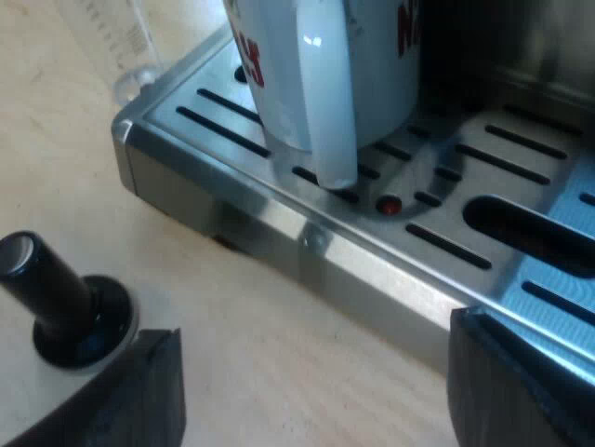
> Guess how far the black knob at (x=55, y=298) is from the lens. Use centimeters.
Roughly 25.7 centimeters.
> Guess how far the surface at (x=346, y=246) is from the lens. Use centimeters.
Roughly 23.4 centimeters.
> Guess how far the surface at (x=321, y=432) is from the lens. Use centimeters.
Roughly 23.9 centimeters.
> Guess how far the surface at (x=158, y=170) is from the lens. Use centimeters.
Roughly 28.8 centimeters.
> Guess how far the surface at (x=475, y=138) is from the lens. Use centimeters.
Roughly 25.0 centimeters.
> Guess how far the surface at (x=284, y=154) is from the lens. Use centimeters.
Roughly 26.0 centimeters.
